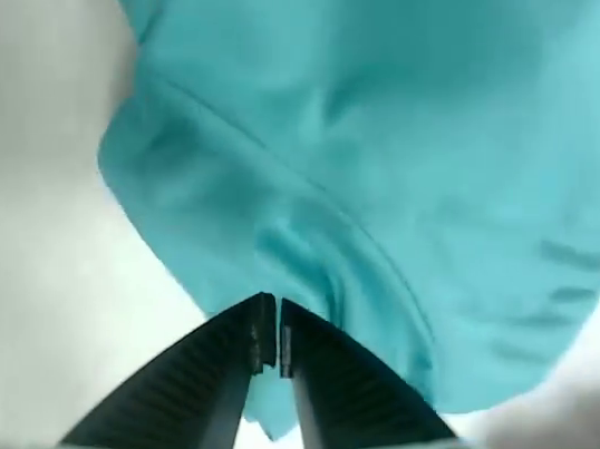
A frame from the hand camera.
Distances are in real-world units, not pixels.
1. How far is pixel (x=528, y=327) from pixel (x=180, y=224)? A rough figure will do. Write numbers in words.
five inches
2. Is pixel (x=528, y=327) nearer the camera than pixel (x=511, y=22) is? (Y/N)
N
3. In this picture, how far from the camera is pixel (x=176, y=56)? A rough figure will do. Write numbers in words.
five inches
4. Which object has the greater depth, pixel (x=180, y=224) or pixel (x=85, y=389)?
pixel (x=85, y=389)
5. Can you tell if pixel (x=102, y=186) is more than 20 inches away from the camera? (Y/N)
N
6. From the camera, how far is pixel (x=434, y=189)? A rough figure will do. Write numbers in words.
six inches
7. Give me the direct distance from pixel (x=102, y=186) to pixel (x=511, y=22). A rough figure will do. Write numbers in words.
five inches
